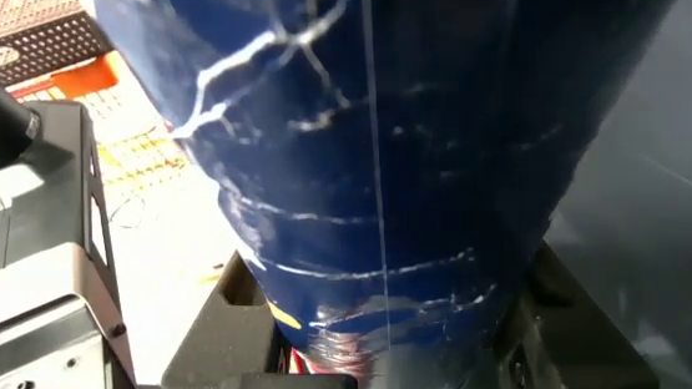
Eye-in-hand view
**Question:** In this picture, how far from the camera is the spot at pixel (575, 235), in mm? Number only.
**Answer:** 190

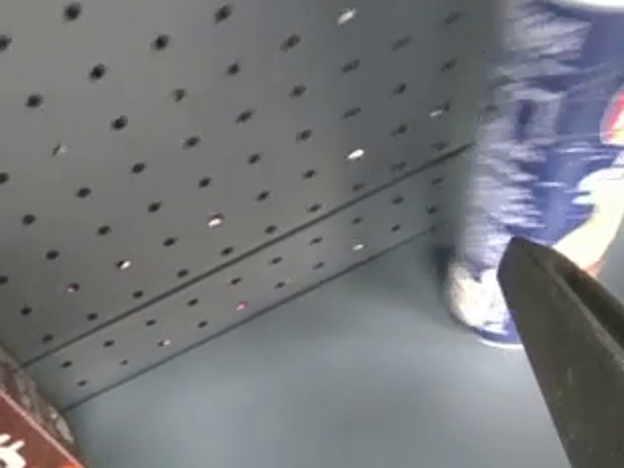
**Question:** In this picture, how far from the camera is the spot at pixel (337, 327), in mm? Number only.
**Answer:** 381

